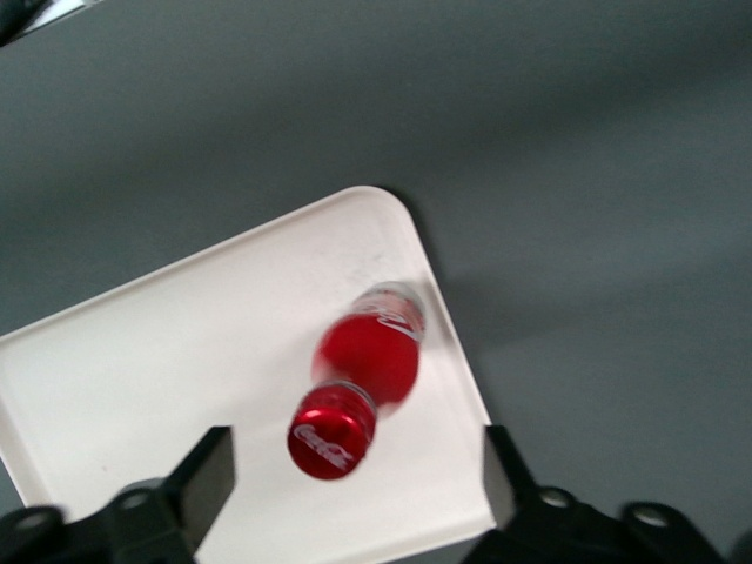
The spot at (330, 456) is 18 cm above the table.
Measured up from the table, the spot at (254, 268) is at 0 cm.
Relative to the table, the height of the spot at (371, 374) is 13 cm.
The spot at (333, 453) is 18 cm above the table.
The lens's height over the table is 32 cm.
